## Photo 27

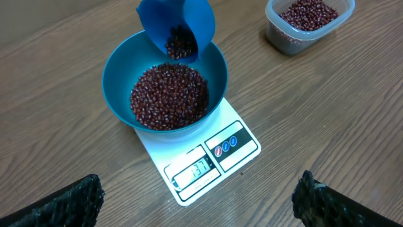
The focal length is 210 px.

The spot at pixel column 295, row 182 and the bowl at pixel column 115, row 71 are 0.316 m apart.
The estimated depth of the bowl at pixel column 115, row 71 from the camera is 0.290 m.
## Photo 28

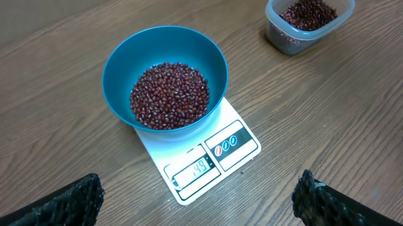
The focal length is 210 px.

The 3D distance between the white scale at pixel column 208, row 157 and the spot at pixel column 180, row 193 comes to 0.066 m.
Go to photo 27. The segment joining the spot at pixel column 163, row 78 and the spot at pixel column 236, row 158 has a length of 0.166 m.
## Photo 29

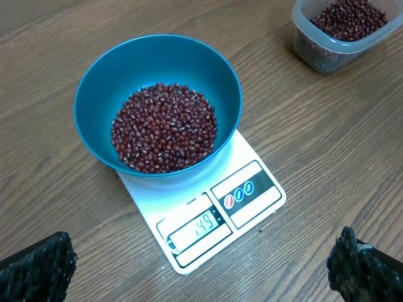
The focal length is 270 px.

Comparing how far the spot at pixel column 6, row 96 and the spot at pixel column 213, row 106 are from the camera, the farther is the spot at pixel column 6, row 96.
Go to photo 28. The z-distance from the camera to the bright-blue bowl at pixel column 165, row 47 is 0.329 m.
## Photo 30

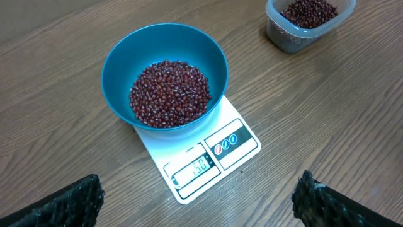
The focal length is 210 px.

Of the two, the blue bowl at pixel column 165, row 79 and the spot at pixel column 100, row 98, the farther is the spot at pixel column 100, row 98.
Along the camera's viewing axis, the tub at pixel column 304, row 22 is 0.414 m out.
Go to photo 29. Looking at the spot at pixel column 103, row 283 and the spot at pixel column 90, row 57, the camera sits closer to the spot at pixel column 103, row 283.
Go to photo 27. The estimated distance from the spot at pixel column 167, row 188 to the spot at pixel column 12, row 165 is 0.249 m.
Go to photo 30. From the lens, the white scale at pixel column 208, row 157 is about 0.309 m away.
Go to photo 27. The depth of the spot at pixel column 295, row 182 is 0.314 m.
